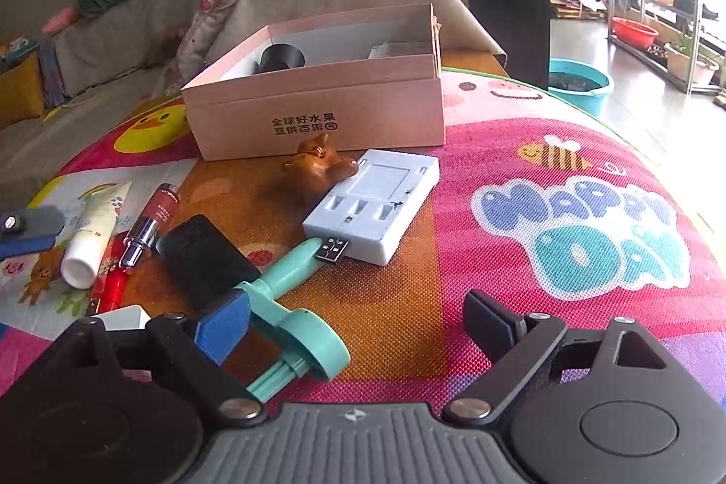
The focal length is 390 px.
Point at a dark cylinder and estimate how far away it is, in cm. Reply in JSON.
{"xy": [282, 57], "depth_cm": 38.4}
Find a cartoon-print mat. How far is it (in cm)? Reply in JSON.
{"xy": [533, 141], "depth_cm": 25.6}
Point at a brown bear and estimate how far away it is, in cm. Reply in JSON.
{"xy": [319, 168], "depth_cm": 22.5}
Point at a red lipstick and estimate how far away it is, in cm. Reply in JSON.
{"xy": [151, 215], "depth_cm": 23.9}
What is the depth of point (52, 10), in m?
1.19
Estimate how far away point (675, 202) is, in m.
0.20
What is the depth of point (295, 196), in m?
0.26
